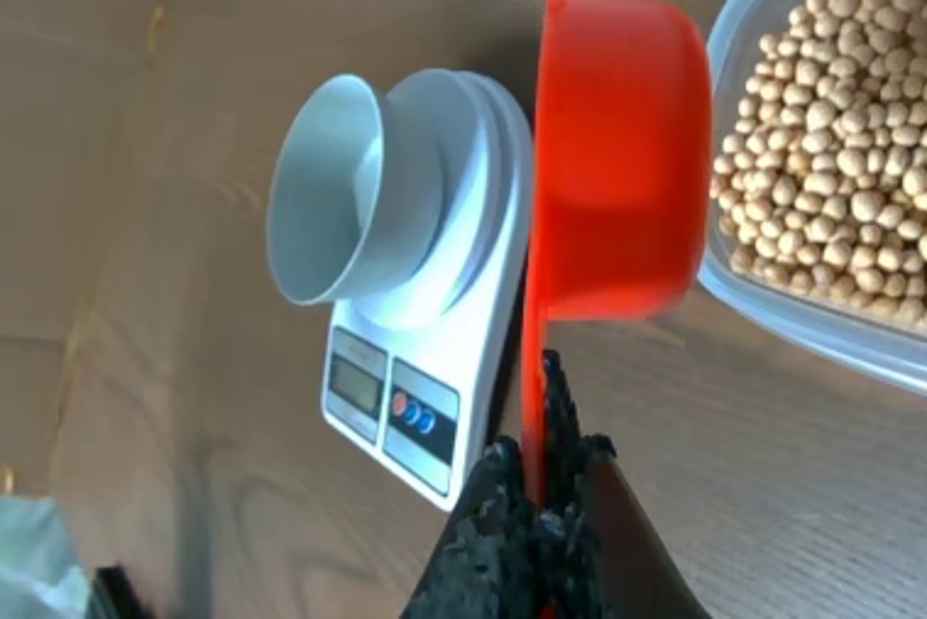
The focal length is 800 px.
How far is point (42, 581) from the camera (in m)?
1.079
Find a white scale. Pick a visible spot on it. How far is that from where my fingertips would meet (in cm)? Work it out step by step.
Where the fingertips would meet: pixel (519, 524), depth: about 9.5 cm
White scale: pixel (417, 336), depth: about 42.5 cm
Forward = object depth - fingertip depth = 42.5 - 9.5 = 33.0 cm
Right of the fingertips: about -5.5 cm
Down from the fingertips: about 2.1 cm
Straight-line distance = sqrt(forward^2 + right^2 + down^2) = sqrt(33.0^2 + (-5.5)^2 + 2.1^2) = 33.5 cm
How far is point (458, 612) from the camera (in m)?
0.065
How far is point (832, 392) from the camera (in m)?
0.272
